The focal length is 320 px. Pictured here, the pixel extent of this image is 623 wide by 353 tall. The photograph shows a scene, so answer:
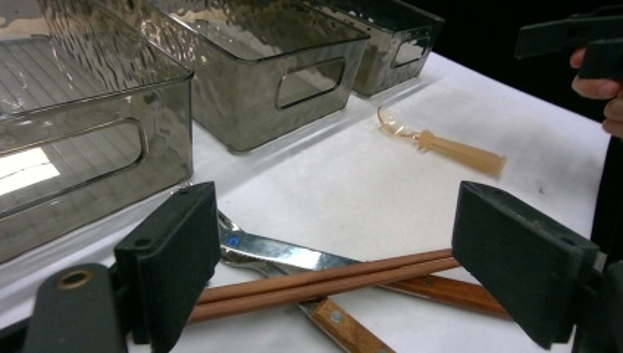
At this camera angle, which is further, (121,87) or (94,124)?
(121,87)

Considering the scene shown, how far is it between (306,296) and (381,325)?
0.046 m

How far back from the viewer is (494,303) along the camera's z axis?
7.22 inches

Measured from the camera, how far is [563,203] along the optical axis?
294 millimetres

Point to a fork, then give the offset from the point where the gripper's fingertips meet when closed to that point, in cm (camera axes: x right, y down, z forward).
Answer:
[334, 318], offset (0.2, 6.2, 4.2)

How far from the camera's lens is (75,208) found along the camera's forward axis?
0.162 m

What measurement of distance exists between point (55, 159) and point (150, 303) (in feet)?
0.614

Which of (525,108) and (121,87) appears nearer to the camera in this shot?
(121,87)

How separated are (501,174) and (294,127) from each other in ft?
0.680

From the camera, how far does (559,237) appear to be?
67mm

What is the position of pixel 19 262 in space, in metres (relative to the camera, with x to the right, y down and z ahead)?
(-0.142, 0.042, 0.155)

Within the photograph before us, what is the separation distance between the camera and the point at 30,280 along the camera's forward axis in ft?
0.493

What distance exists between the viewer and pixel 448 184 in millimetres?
279

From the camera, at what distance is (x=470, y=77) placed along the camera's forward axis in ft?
1.668

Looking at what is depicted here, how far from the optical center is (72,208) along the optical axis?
0.529ft

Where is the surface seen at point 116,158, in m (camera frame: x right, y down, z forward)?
(-0.126, -0.012, 0.206)

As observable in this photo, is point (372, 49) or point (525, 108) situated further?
point (525, 108)

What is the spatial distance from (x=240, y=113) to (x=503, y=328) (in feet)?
0.699
